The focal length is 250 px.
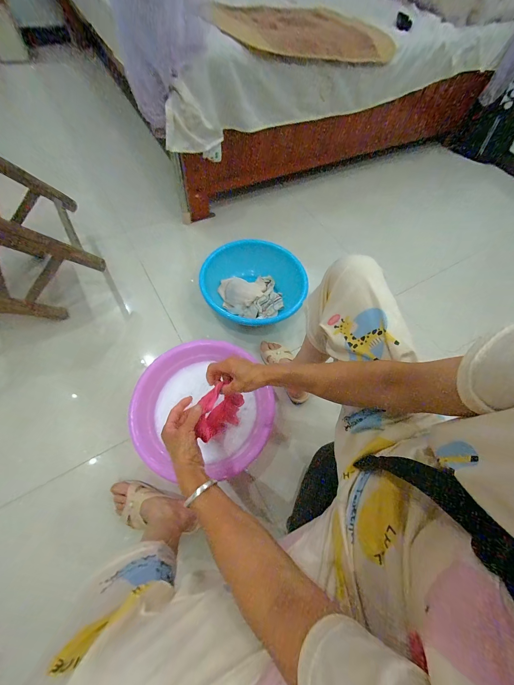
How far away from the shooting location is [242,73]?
29.12 inches

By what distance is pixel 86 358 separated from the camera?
0.84m

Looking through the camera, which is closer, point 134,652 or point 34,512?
point 134,652

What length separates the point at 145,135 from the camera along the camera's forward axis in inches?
33.58

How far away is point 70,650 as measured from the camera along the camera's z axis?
0.23 meters

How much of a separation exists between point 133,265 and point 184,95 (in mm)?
527

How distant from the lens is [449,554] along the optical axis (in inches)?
7.70

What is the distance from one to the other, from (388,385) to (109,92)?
45.41 inches

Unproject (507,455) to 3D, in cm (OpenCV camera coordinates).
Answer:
(19.7, 8.9, 19.4)

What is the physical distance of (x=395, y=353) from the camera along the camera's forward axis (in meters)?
0.39

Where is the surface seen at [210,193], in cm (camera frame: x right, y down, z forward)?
(-19.7, -63.4, 105.3)

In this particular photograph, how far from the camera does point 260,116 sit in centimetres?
86.8

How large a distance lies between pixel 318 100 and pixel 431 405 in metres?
1.17

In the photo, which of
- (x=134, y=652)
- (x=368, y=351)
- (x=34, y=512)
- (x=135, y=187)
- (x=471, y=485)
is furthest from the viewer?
(x=135, y=187)

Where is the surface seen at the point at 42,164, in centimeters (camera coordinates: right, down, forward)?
(-71.2, -59.2, 82.1)

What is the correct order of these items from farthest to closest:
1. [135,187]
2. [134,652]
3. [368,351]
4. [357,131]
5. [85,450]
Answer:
[357,131]
[135,187]
[85,450]
[368,351]
[134,652]

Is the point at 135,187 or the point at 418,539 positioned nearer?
the point at 418,539

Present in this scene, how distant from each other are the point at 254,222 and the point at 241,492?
116.2 centimetres

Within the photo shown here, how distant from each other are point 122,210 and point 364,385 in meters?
1.14

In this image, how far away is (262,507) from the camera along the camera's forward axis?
25.27 inches

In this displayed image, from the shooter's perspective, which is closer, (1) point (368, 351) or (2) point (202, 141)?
(1) point (368, 351)

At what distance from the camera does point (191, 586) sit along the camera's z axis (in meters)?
0.30

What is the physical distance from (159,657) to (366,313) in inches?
18.71
